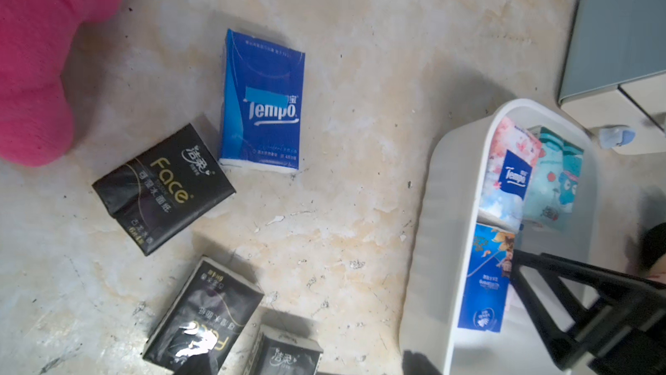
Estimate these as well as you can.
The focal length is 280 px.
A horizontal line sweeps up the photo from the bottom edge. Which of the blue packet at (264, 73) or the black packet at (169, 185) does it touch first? the black packet
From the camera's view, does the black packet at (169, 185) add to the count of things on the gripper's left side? yes
